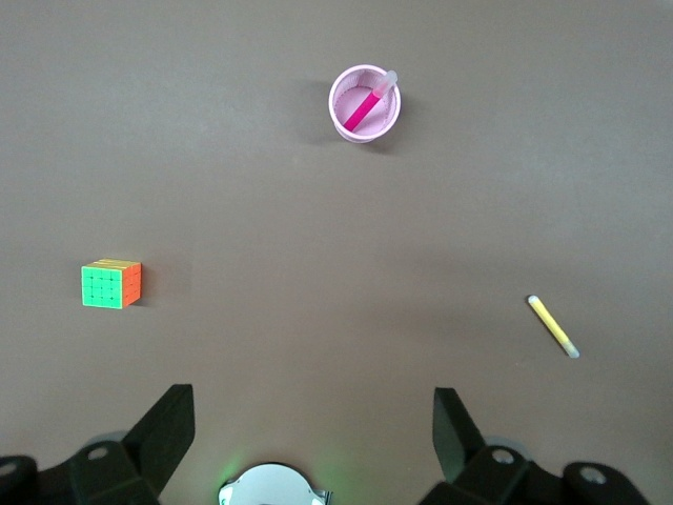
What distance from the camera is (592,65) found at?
59.2 cm

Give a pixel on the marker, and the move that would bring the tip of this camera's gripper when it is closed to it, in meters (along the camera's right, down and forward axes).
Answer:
(364,107), offset (0.043, -0.259, 0.372)

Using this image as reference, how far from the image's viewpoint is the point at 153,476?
4.78 inches

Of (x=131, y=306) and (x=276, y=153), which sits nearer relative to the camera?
(x=276, y=153)

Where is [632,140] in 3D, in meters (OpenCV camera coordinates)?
(0.444, -0.177, 0.612)

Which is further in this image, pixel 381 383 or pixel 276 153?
pixel 381 383

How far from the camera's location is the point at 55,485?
0.328 ft

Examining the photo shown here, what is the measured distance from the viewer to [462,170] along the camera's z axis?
620mm

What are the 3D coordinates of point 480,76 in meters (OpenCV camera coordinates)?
(0.206, -0.265, 0.594)

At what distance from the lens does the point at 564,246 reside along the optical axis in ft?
2.113

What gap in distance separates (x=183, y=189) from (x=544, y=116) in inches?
21.90

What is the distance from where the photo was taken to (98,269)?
592mm

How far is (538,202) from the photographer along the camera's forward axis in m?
0.630

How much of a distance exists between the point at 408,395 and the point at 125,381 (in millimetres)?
480

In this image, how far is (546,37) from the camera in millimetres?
584

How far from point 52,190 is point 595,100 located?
83.5 cm

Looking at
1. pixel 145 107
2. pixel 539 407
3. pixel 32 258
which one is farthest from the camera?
pixel 539 407

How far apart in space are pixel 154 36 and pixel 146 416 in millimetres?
623
